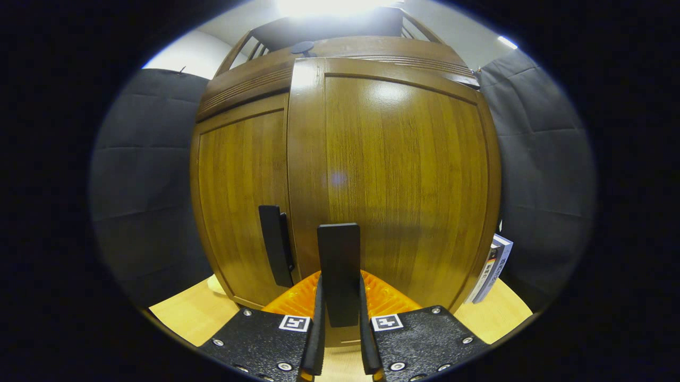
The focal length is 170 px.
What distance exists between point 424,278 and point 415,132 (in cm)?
19.8

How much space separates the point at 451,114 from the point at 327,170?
15.9 cm

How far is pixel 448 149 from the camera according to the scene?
0.501 ft

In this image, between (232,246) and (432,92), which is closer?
(432,92)

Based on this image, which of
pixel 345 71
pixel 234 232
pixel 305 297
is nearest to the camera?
pixel 305 297

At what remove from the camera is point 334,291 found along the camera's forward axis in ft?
0.391

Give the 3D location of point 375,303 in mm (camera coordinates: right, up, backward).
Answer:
(21, -76, -85)

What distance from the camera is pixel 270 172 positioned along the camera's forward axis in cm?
22.4

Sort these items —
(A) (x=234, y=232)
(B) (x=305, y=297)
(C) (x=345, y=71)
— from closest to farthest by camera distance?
(B) (x=305, y=297) → (C) (x=345, y=71) → (A) (x=234, y=232)

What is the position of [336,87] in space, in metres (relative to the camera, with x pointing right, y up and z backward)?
(-0.005, 0.124, -0.141)

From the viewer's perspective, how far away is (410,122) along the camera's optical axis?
0.486 feet

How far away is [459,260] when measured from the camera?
0.175 metres

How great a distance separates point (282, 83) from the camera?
0.680 ft

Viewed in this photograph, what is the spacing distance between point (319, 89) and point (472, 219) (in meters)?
0.242

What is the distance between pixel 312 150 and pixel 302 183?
0.034 m

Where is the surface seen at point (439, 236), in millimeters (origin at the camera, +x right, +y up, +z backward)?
(113, -55, -169)

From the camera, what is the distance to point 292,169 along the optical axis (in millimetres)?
145

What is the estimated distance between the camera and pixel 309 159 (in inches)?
5.71

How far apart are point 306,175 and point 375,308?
128 millimetres

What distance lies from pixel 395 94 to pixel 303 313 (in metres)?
0.223

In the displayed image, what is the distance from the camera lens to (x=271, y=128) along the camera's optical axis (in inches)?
8.58

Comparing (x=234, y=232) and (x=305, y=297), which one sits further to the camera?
(x=234, y=232)
